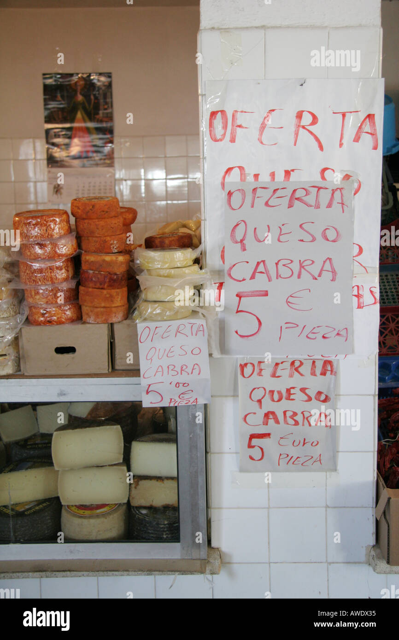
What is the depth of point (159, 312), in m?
1.533
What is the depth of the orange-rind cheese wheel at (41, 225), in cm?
154.6
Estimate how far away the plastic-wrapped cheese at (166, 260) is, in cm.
153.8
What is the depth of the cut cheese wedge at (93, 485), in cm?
173.8
